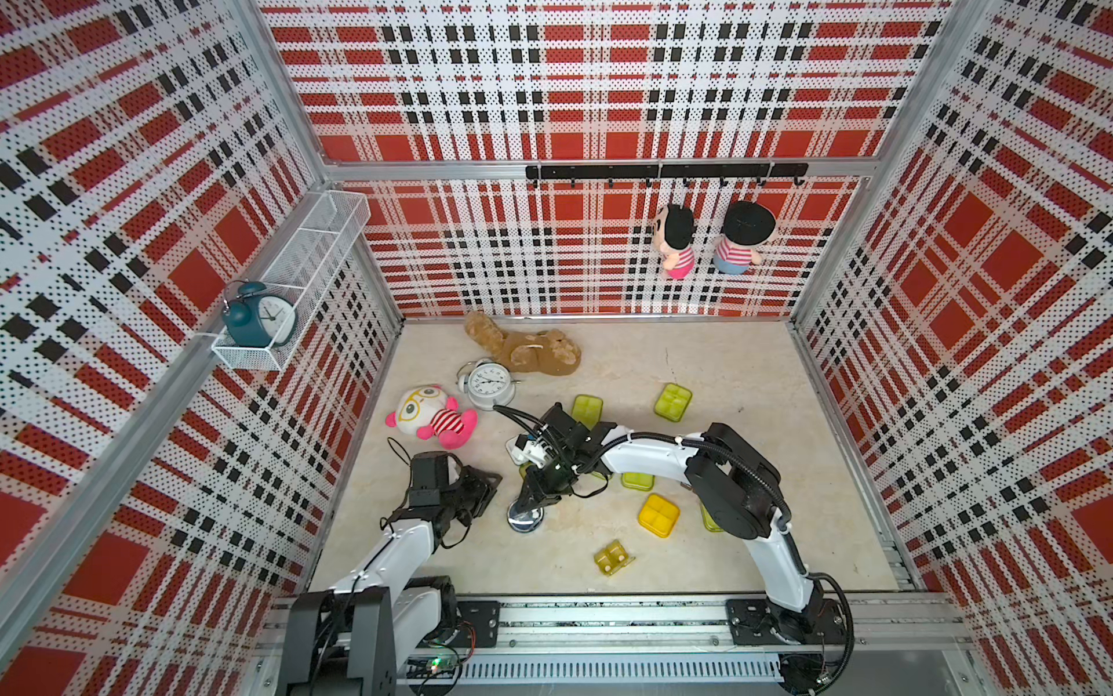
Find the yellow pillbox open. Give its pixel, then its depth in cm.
(658, 516), 86.5 cm
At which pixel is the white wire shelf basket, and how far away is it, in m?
(275, 320), 0.663 m
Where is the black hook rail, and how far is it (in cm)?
(796, 170), 90.2 cm
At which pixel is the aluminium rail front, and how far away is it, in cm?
(942, 621), 76.2 cm
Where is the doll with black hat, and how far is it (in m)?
(747, 225), 0.946 m
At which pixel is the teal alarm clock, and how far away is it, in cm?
(251, 317), 62.2 cm
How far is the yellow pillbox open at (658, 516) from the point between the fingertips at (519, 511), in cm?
28.3
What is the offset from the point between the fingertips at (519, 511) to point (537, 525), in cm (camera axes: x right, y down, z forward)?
3.6, 3.2, 1.0
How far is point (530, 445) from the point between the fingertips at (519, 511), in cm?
13.3
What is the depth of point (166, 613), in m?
0.582
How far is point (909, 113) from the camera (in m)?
0.820
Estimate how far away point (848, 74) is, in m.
0.796
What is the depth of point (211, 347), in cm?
61.7
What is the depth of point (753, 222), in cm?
94.4
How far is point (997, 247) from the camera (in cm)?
68.1
